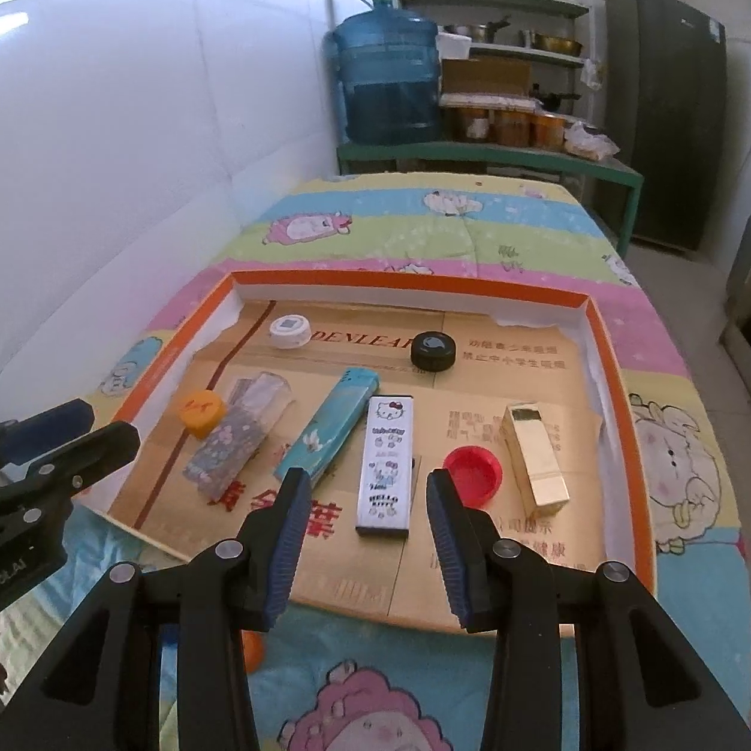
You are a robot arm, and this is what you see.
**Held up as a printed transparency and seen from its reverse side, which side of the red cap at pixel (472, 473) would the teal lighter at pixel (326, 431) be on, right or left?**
right

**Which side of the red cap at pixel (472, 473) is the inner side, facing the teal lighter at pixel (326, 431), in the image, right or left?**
left

